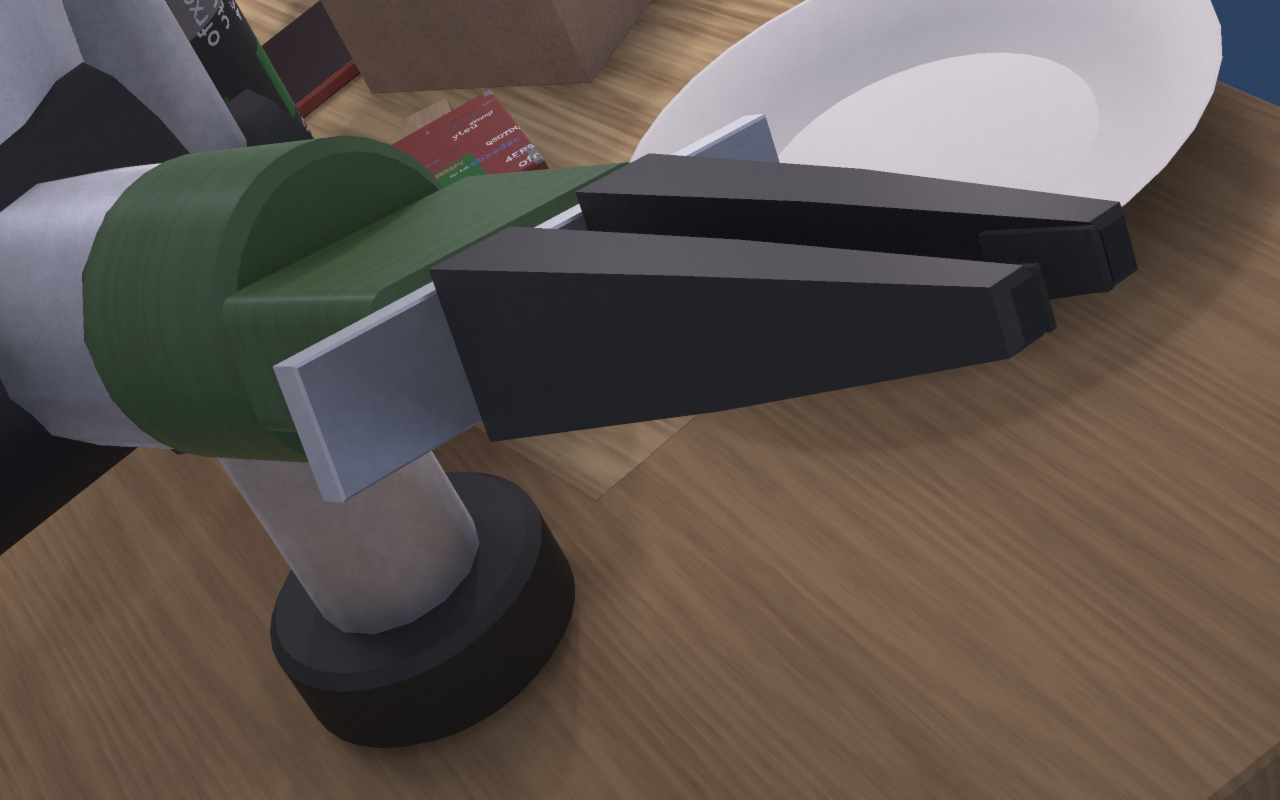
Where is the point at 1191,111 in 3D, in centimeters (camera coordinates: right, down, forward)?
(18.5, -9.7, 81.5)

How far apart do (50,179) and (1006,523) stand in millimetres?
344

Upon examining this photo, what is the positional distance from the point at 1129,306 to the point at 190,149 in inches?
12.31

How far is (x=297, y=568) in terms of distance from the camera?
75.0 centimetres

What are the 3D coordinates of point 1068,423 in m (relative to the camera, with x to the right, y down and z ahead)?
(0.134, 0.007, 0.757)

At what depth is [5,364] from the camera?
47.7cm

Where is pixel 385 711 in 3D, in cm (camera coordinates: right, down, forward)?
(-7.9, 9.6, 74.8)

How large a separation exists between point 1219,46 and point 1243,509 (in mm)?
207

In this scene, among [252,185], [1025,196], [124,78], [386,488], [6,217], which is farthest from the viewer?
[386,488]

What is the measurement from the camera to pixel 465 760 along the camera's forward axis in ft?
2.456

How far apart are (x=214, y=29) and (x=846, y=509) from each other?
32.3 centimetres

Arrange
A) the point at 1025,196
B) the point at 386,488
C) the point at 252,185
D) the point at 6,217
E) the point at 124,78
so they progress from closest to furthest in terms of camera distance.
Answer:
the point at 1025,196, the point at 252,185, the point at 6,217, the point at 124,78, the point at 386,488

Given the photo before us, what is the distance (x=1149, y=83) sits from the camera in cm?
85.7

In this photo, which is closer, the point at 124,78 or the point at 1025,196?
the point at 1025,196

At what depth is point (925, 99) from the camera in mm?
920

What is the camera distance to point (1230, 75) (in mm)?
2308

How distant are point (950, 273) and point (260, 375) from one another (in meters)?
0.139

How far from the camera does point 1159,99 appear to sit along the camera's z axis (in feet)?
2.767

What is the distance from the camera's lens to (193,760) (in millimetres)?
800

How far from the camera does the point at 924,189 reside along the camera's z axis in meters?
0.344

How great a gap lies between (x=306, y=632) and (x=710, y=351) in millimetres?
454

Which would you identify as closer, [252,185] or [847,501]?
[252,185]
